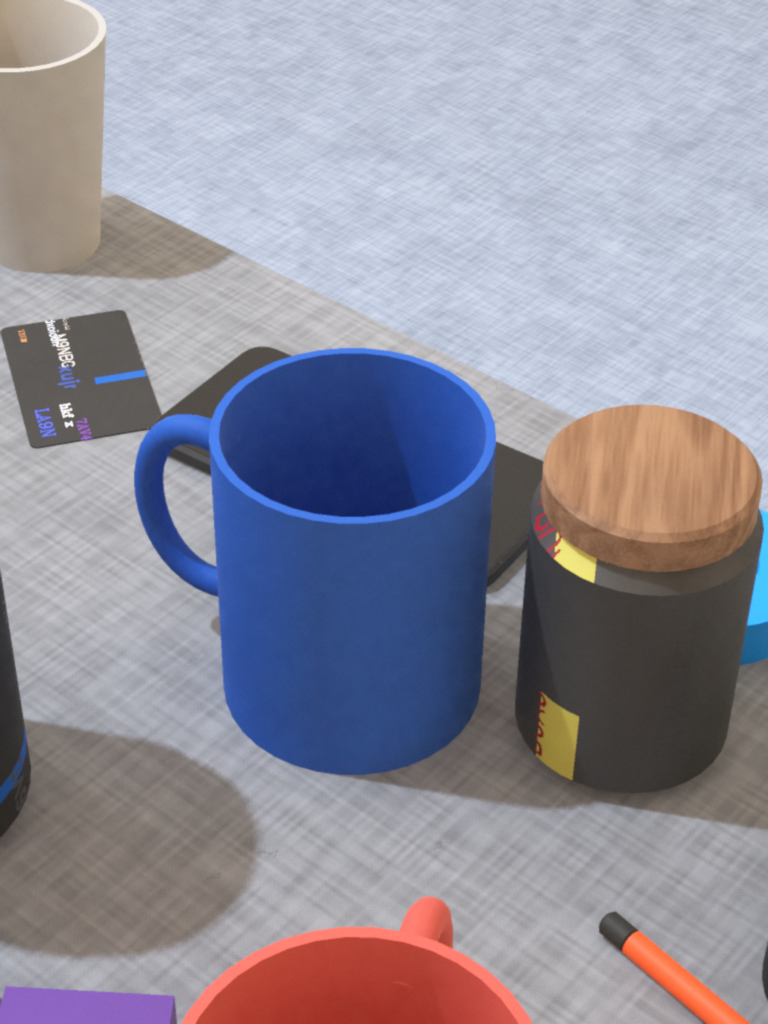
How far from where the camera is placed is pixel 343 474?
0.661 m

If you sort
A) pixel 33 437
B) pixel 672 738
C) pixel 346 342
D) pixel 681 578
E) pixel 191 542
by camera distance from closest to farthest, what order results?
1. pixel 681 578
2. pixel 672 738
3. pixel 191 542
4. pixel 33 437
5. pixel 346 342

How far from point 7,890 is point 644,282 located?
5.298 feet

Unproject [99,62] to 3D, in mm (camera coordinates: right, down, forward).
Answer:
(-119, -189, 811)

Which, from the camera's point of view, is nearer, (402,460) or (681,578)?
(681,578)

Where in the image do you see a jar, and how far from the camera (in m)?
(637, 596), 0.566 m

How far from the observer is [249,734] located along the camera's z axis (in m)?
0.644

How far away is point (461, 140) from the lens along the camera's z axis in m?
2.350

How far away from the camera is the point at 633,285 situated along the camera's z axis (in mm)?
2111

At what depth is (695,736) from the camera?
2.005 ft

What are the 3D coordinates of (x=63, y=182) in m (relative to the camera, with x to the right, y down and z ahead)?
(-0.138, -0.141, 0.830)

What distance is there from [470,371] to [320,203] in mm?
1463

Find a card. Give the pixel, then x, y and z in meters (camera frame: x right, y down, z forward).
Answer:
[79,379], at (-0.126, -0.055, 0.797)

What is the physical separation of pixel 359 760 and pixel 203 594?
0.341 ft

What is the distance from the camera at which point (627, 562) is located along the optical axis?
1.846 feet

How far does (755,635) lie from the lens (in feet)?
2.186

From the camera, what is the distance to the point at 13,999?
511 mm

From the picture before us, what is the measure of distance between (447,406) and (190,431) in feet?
0.273

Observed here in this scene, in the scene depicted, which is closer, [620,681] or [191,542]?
[620,681]
